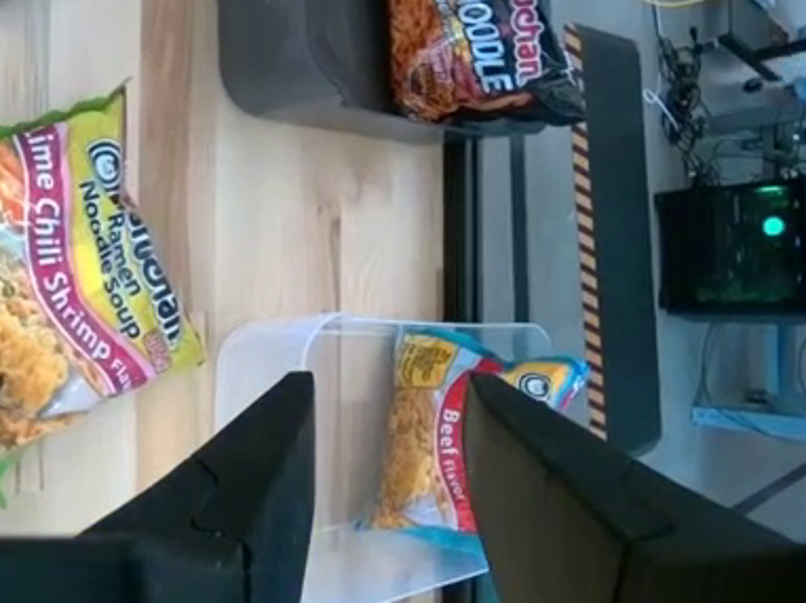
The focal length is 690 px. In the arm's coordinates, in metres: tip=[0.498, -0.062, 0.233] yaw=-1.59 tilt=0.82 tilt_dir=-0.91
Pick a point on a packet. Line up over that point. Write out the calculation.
Packet: at (3, 222)
Spot straight below the gripper: (26, 378)
Error right in the image ~ -0.013 m
Error up in the image ~ 0.057 m
Image right, in the arm's axes = (cos(yaw), sin(yaw)) = (cos(-1.59), sin(-1.59)) = (-0.019, -1.000)
Image up, in the arm's axes = (-sin(yaw), cos(yaw)) = (1.000, -0.019)
Move = error right * image right + error up * image up = -0.013 * (-0.019, -1.000) + 0.057 * (1.000, -0.019) = (0.057, 0.012) m
Target = tip + move = (0.498, -0.062) + (0.057, 0.012) = (0.555, -0.050) m
Length of the move = sqrt(0.057**2 + 0.012**2) = 0.058 m
Already lined up (within 0.02 m)? 0.058 >= 0.02, so no
